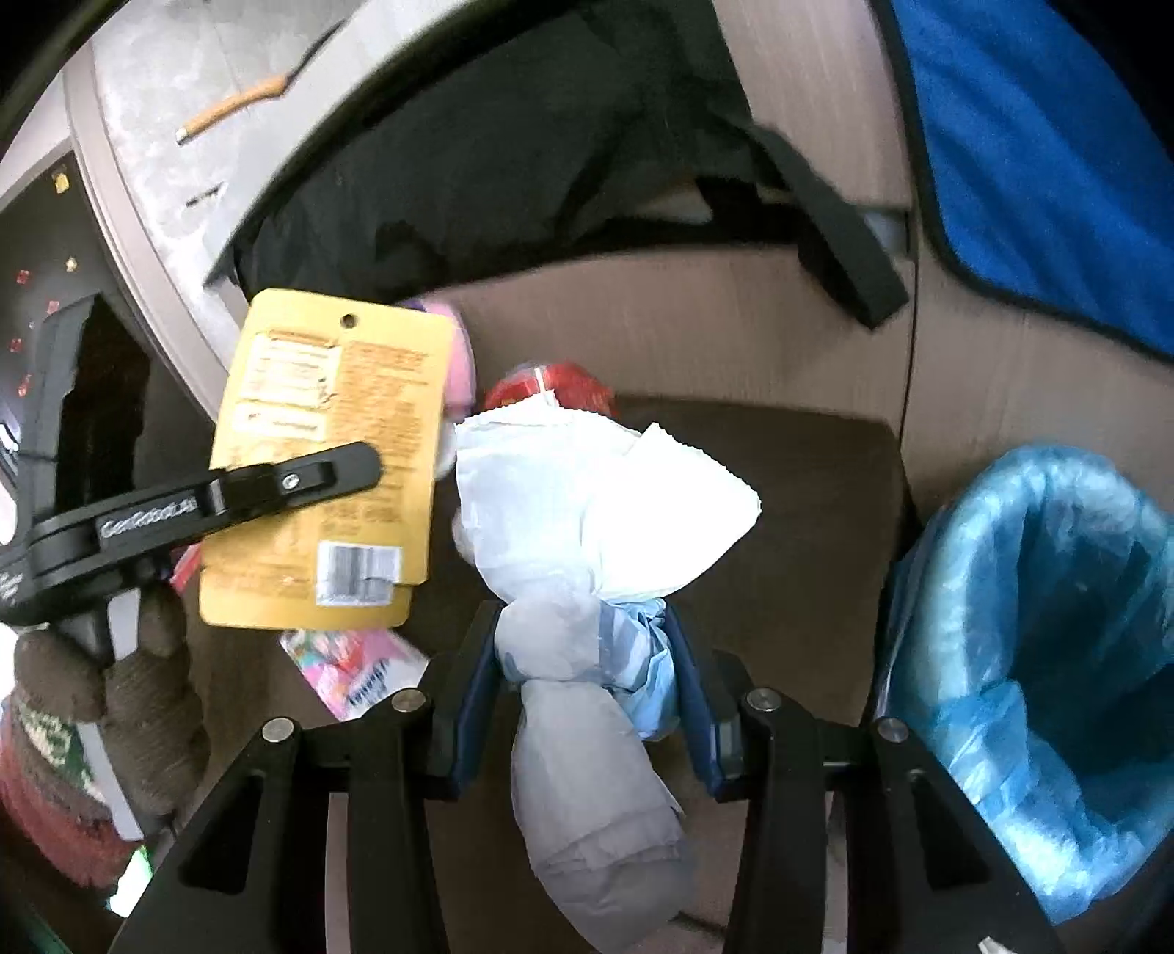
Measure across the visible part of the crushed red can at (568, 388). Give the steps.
Actual size ≈ 7.6 cm
Endpoints: (496, 384), (612, 391)
Size in pixels = √((612 - 496)² + (391 - 384)²) = 116 px
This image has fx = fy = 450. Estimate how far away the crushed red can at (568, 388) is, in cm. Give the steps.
Depth = focal length · actual size / size in pixels = 450 · 7.6 / 116 = 29.5 cm
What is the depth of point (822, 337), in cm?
21.3
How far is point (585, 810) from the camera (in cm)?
5.9
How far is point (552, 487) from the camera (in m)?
0.111
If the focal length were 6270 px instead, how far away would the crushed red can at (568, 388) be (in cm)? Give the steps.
Depth = focal length · actual size / size in pixels = 6270 · 7.6 / 116 = 410.8 cm
